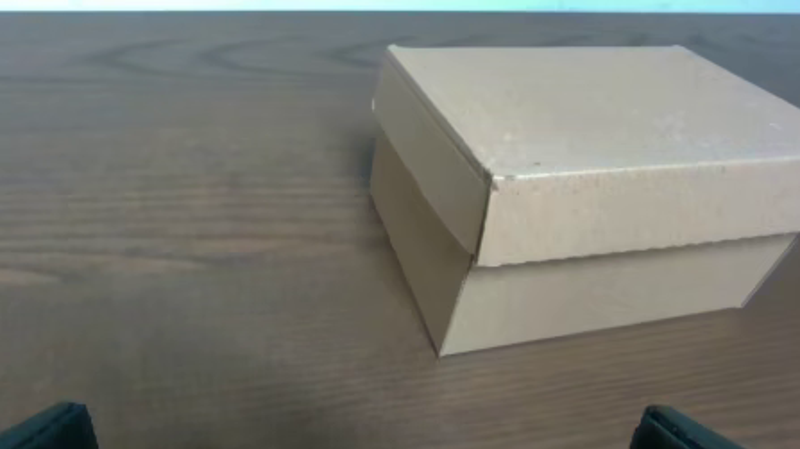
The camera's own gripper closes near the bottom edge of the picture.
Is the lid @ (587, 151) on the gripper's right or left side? Right
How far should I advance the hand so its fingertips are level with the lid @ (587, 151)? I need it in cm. 15.6cm
